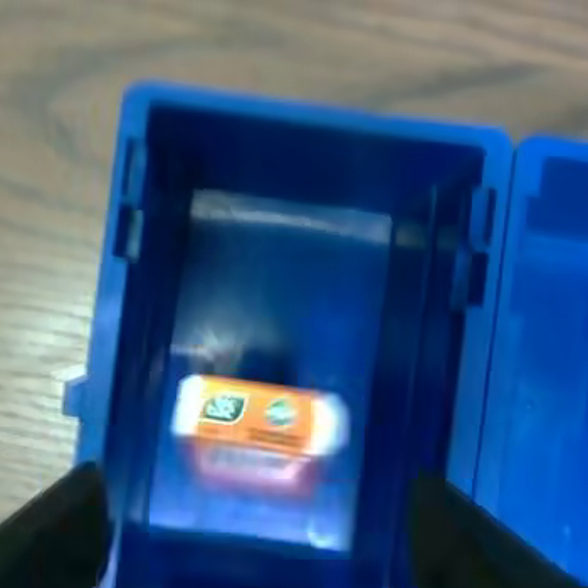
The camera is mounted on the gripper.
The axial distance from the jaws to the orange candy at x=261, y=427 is 2.8 in.
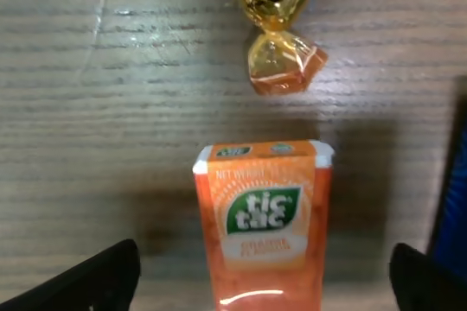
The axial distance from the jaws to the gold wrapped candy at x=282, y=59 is 0.4 in.
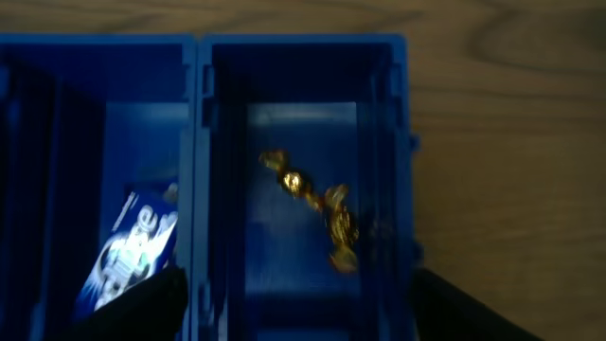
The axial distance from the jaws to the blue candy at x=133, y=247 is 2.1 in.
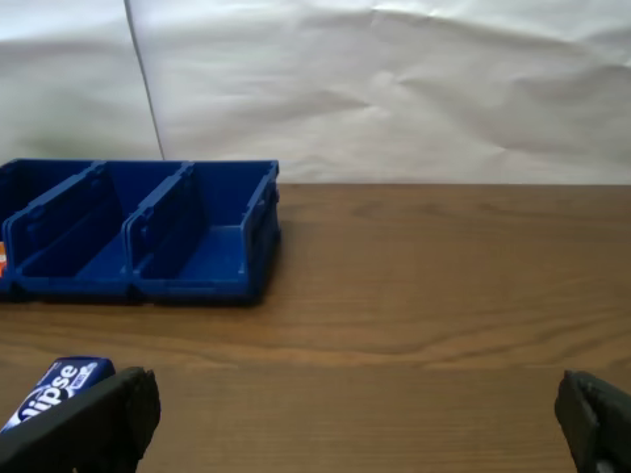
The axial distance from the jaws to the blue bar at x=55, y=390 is 3.3 in.
